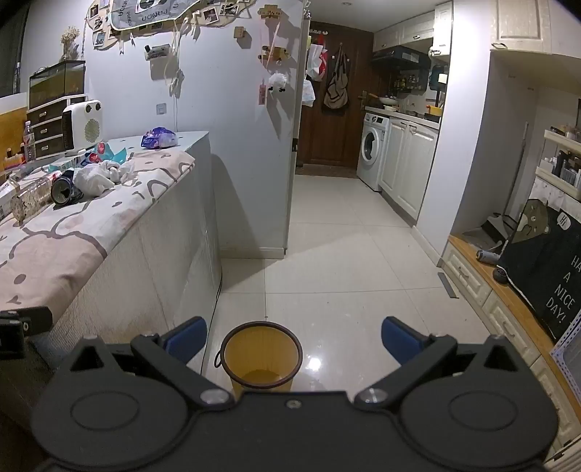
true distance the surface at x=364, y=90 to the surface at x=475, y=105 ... 209.1 cm
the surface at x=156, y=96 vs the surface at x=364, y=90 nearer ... The surface at x=156, y=96
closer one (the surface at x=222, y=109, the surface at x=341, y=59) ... The surface at x=222, y=109
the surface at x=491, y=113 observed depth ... 111.1 cm
